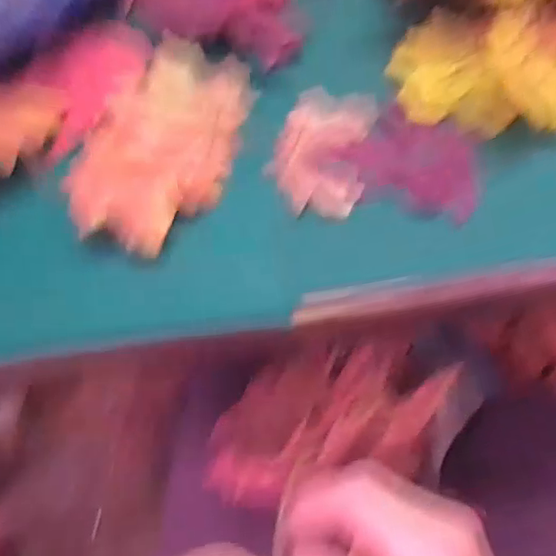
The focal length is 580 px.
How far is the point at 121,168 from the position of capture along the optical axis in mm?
322

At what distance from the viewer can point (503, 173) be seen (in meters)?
0.343

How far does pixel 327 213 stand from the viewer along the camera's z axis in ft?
1.066

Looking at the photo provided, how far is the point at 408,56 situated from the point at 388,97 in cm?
3.3

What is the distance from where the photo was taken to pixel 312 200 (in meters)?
0.326

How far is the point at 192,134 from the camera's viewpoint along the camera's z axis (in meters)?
0.346

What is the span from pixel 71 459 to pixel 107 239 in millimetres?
657

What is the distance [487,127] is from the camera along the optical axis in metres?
0.343

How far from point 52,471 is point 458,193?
757 millimetres

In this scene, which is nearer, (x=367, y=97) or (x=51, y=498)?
(x=367, y=97)

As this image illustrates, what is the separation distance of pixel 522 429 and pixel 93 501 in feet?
2.098

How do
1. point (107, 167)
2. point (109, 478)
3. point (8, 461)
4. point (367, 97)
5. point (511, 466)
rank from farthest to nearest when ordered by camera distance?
1. point (109, 478)
2. point (8, 461)
3. point (511, 466)
4. point (367, 97)
5. point (107, 167)

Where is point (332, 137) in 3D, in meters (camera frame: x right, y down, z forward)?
(0.033, -0.084, 0.345)

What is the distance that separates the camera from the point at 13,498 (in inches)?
32.03

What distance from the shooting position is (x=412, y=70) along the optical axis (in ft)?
1.201

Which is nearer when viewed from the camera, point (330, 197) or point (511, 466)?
point (330, 197)

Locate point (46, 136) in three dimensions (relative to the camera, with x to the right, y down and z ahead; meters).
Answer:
(-0.137, -0.084, 0.341)

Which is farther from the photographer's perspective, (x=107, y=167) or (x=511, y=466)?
(x=511, y=466)

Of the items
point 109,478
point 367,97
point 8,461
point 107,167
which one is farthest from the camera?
point 109,478

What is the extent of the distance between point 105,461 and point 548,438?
2.093ft

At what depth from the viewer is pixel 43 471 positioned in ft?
2.767

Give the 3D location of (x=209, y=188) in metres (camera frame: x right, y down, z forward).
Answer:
(-0.039, -0.051, 0.327)

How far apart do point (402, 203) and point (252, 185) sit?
0.086m
